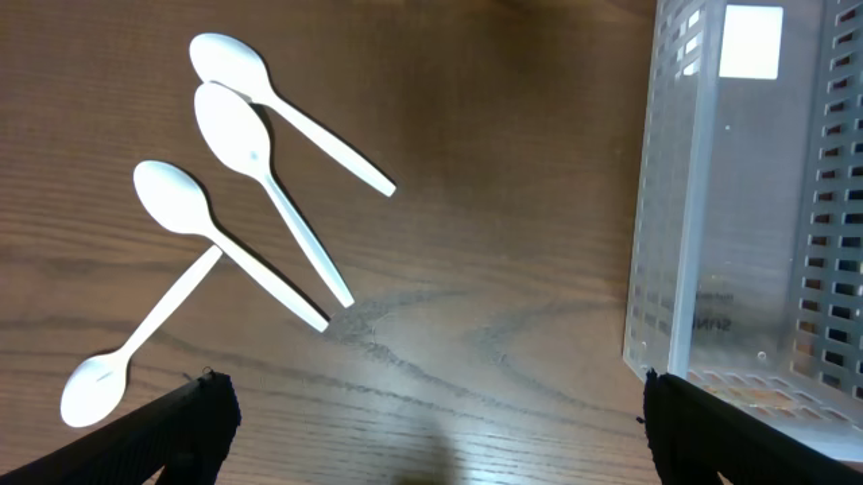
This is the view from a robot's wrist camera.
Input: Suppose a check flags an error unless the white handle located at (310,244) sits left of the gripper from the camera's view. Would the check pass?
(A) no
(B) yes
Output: B
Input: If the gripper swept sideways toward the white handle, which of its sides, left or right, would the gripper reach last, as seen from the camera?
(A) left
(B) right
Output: A
